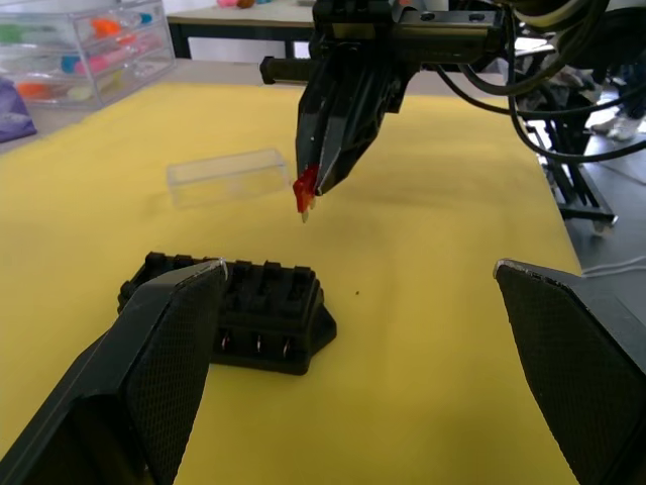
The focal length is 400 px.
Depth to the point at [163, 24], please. 696 mm
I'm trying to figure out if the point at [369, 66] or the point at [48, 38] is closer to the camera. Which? The point at [369, 66]
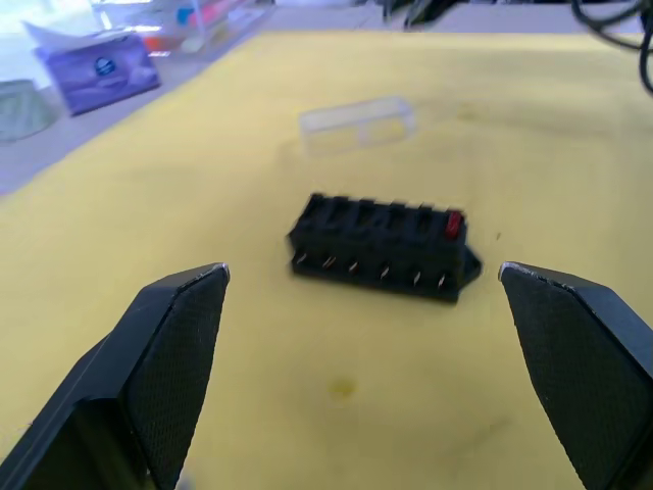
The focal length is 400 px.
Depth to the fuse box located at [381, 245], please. 204 mm
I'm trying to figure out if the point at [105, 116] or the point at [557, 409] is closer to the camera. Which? The point at [557, 409]
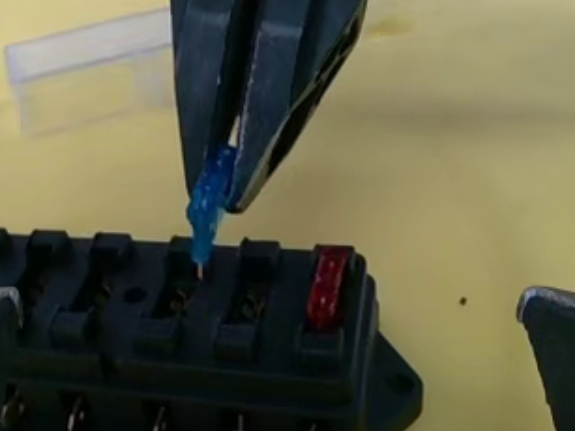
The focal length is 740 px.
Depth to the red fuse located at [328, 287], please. 135 mm
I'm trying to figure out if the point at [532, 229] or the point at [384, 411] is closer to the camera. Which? The point at [384, 411]
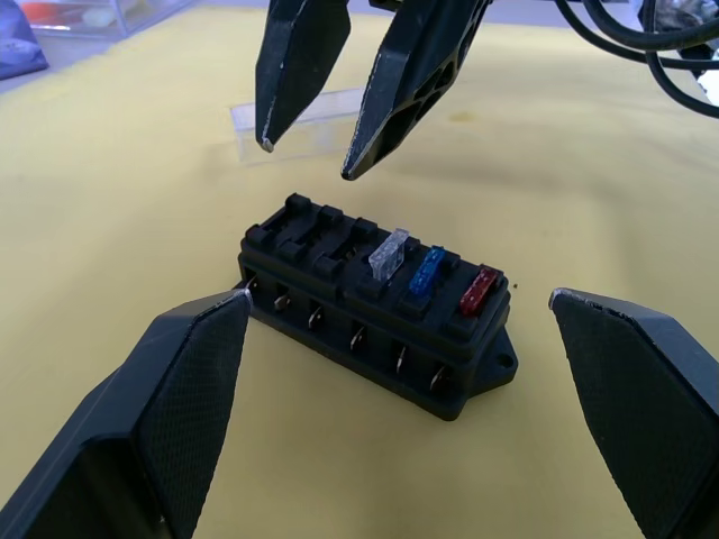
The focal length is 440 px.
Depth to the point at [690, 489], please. 60 mm
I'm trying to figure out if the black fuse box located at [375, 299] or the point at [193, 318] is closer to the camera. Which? The point at [193, 318]
